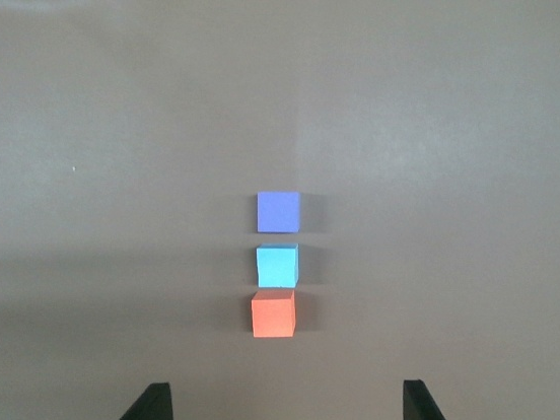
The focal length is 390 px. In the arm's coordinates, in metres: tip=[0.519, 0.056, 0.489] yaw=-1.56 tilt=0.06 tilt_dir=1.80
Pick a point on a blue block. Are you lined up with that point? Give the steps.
Blue block: at (276, 258)
Going straight down, the gripper lands at: (321, 242)
Gap right in the picture ~ -0.067 m
Gap up in the picture ~ -0.016 m
Picture right, in the arm's axes = (cos(yaw), sin(yaw)) = (cos(-1.56), sin(-1.56)) = (0.011, -1.000)
Picture up, in the arm's axes = (-sin(yaw), cos(yaw)) = (1.000, 0.011)
Move = gap right * picture right + gap up * picture up = -0.067 * (0.011, -1.000) + (-0.016) * (1.000, 0.011) = (-0.017, 0.067) m
New position = tip + move = (0.519, 0.056) + (-0.017, 0.067) = (0.502, 0.123) m
Length of the move = sqrt((-0.017)**2 + 0.067**2) = 0.069 m
Lined up (within 0.02 m)? 0.069 >= 0.02, so no
